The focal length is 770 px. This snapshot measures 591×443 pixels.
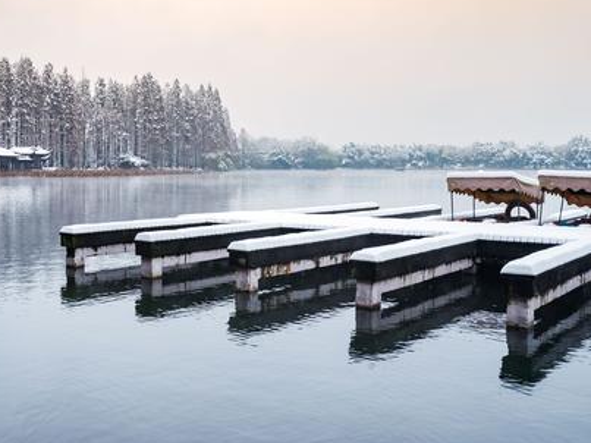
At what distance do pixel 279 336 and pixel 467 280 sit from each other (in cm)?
829

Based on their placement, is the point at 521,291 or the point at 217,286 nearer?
the point at 521,291

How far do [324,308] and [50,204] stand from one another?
37.1m

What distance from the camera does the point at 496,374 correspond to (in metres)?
12.7

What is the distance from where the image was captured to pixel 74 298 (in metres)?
18.1

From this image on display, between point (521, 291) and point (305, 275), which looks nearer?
point (521, 291)

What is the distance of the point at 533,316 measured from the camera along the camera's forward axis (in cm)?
1554

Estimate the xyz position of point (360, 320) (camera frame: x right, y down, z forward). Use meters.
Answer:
(1.32, 2.05, 16.07)

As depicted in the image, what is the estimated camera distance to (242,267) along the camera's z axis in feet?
60.2

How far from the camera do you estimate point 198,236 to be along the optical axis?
2129 centimetres

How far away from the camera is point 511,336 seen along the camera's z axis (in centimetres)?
1507

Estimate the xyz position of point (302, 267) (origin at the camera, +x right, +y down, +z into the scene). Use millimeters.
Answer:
(172, 1178, 19681)

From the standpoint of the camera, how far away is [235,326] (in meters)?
15.7

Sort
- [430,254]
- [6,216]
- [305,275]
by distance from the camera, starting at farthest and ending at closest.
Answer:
[6,216], [305,275], [430,254]

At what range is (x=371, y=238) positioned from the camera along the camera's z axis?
22.3m

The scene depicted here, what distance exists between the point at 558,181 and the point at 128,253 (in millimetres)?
14280

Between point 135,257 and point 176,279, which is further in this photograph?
point 135,257

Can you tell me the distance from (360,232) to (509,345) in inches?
315

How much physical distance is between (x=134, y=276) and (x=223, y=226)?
3.11 m

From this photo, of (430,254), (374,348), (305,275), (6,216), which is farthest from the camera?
(6,216)

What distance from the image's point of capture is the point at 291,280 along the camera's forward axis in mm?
20930

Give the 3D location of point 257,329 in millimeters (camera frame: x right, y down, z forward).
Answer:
(-779, 2176, 15505)

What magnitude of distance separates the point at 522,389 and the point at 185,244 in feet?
36.8
